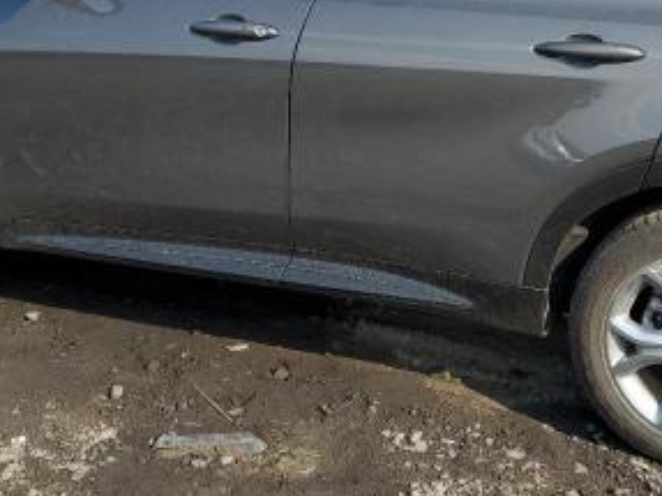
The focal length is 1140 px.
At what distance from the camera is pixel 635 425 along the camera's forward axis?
10.5ft

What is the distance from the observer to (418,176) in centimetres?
321

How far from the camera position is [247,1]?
3350 millimetres

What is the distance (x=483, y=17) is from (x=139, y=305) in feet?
6.14

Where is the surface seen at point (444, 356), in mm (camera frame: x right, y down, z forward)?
(388, 367, 3925)

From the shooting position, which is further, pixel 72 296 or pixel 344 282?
pixel 72 296

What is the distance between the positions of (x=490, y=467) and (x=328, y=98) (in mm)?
1135

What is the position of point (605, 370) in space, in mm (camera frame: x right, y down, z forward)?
(767, 341, 3180)

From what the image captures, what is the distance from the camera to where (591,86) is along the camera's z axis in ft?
9.61

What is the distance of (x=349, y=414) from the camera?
354cm

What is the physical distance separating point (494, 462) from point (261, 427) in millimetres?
699

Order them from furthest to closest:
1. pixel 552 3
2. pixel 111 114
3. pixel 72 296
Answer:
1. pixel 72 296
2. pixel 111 114
3. pixel 552 3

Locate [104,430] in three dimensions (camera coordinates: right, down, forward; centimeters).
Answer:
(-66, 53, 347)

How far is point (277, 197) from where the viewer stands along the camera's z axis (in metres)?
3.42

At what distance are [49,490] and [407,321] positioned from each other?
4.87 ft

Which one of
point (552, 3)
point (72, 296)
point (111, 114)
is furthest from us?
point (72, 296)

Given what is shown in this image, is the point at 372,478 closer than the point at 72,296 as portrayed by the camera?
Yes

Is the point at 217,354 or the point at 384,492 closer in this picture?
the point at 384,492

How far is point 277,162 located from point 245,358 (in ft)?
2.65

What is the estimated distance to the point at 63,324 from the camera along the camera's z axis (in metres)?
4.17

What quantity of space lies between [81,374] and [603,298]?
5.63 ft

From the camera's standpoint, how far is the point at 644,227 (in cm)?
301

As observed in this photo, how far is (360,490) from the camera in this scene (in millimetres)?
3150
